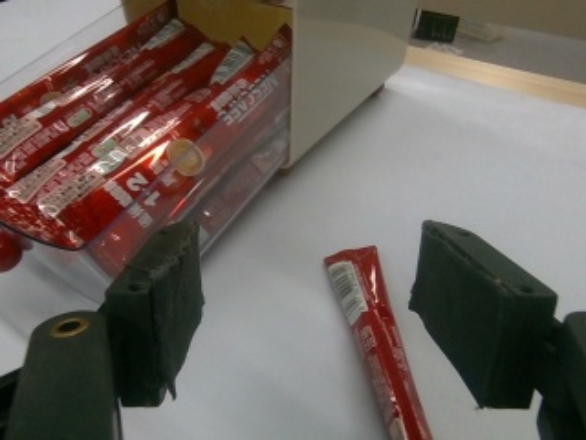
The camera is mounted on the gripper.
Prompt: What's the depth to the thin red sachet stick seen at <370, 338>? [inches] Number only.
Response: 6.2

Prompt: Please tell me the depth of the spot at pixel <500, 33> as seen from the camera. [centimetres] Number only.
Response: 204.0

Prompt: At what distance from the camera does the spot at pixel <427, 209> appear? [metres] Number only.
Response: 0.232

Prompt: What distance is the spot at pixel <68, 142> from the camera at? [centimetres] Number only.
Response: 19.3

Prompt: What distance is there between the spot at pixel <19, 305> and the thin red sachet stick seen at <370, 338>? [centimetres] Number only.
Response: 16.1

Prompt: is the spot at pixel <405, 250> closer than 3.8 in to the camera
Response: No.

